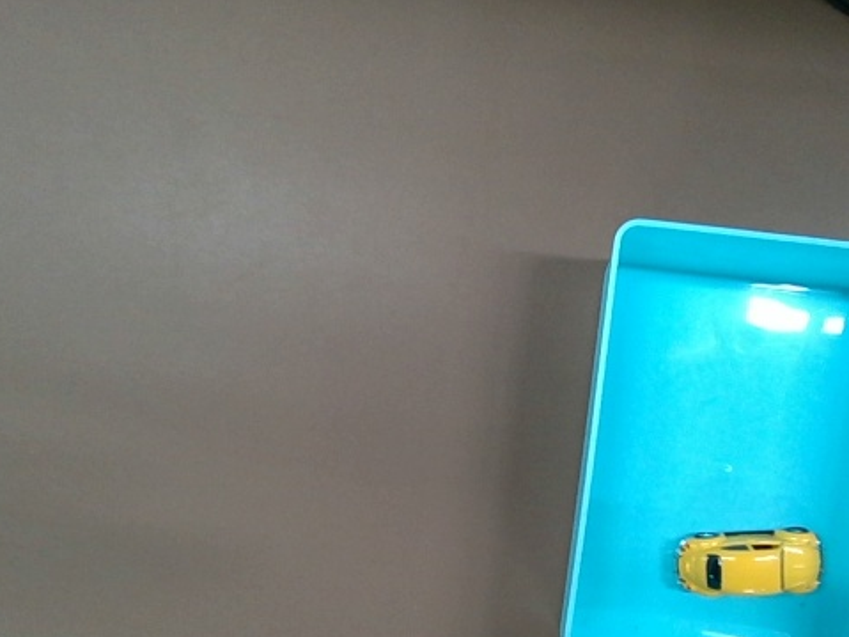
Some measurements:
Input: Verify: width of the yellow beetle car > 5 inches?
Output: No
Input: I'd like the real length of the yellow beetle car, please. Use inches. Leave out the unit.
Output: 4.0
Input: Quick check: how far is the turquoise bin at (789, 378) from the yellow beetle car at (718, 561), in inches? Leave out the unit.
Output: 5.7
